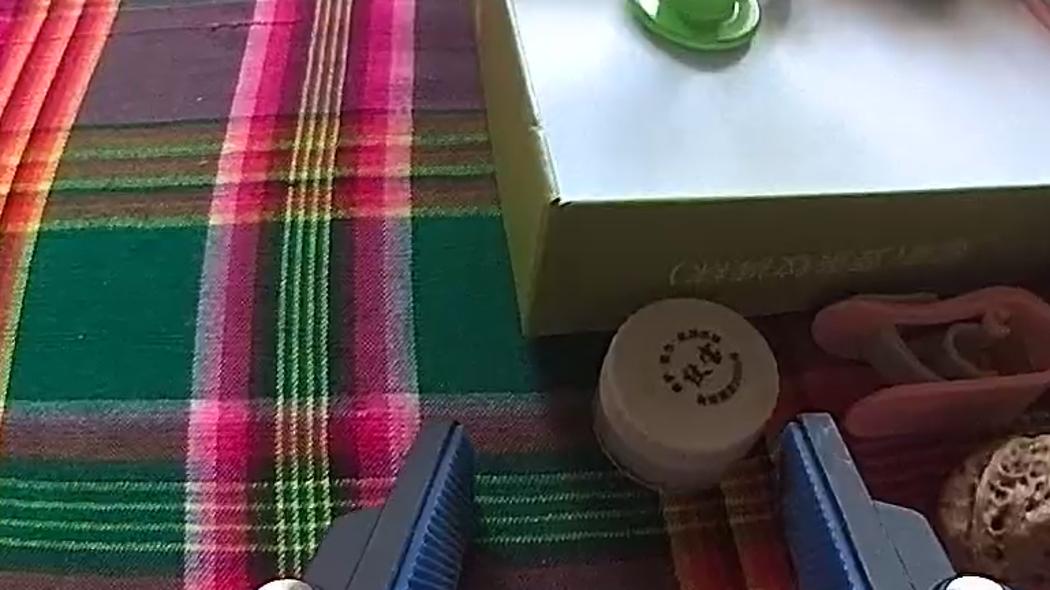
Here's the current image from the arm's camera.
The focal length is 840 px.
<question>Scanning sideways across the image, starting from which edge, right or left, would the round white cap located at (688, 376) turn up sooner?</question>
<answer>right</answer>
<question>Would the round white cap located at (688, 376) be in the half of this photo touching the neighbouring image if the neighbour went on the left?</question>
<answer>no</answer>
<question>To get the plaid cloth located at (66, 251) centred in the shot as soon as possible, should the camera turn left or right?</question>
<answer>left</answer>
